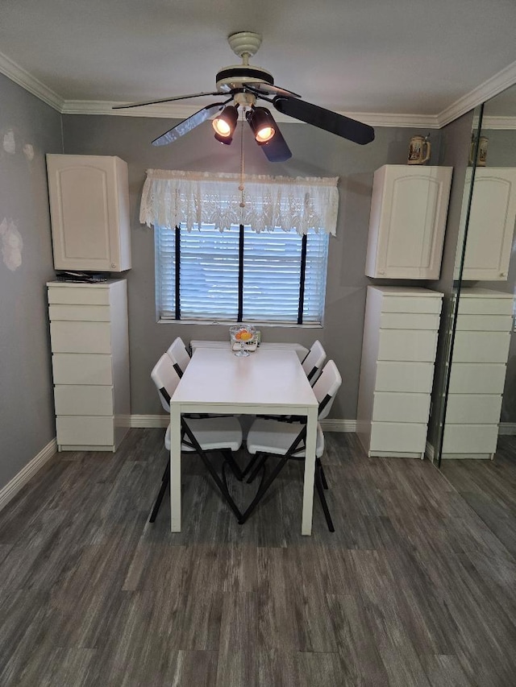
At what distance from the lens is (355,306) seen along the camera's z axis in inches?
144

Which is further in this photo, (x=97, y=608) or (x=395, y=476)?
(x=395, y=476)

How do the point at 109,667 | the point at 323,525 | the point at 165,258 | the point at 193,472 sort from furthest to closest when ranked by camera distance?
the point at 165,258, the point at 193,472, the point at 323,525, the point at 109,667

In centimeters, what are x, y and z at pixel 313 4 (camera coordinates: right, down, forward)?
(22, -135, 177)

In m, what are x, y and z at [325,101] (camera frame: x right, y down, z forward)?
(0.46, -1.66, 3.05)

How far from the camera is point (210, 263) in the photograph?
3.65 metres

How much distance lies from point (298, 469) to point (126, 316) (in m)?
1.80

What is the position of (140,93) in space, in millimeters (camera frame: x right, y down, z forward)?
(-791, -1686, 3006)

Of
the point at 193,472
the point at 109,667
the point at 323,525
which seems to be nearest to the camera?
the point at 109,667

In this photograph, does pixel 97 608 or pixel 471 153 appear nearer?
pixel 97 608

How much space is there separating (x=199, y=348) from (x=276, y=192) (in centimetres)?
132

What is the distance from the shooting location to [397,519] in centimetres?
262

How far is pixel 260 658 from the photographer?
5.65 feet

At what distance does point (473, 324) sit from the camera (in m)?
2.96

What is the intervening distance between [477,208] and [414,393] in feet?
4.35

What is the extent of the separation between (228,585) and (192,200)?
259cm

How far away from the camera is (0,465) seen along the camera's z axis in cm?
261

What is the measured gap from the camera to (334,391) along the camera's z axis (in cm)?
245

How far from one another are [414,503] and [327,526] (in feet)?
2.11

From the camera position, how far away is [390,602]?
2004 millimetres

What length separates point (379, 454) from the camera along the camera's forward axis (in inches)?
133

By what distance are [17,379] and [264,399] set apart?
1.60 meters

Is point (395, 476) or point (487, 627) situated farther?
point (395, 476)
